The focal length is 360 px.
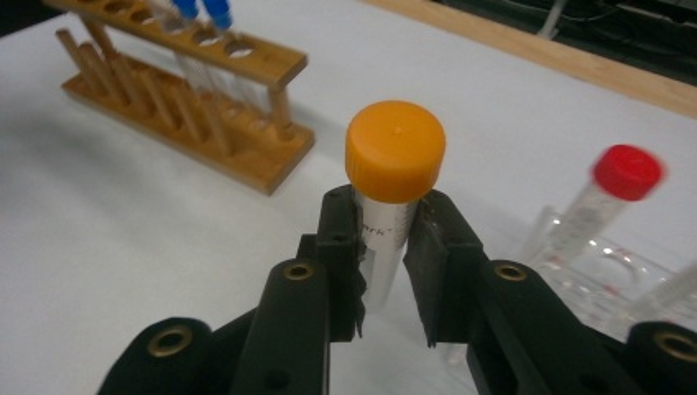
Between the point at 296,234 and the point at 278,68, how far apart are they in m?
0.114

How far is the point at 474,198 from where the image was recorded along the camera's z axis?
10.95 inches

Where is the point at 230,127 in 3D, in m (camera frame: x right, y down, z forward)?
(-0.098, -0.060, 0.301)

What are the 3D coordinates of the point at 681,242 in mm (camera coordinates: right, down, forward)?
(241, 32, 255)

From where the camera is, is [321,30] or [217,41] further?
[321,30]

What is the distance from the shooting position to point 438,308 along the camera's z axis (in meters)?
0.080

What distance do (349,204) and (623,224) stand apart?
27.1 centimetres

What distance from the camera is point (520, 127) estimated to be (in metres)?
0.326

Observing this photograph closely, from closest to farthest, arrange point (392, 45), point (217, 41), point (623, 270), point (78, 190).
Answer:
point (623, 270) < point (217, 41) < point (78, 190) < point (392, 45)

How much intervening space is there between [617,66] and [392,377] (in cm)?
44.5

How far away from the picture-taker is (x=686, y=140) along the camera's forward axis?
1.040 feet

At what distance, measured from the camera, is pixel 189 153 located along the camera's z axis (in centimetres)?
29.3

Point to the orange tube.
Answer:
(387, 204)

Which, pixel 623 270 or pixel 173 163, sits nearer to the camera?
pixel 623 270

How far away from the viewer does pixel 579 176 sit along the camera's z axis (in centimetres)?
29.2

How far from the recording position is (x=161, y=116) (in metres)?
0.309

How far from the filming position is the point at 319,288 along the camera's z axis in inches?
2.60

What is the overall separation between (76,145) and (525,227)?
1.233 feet
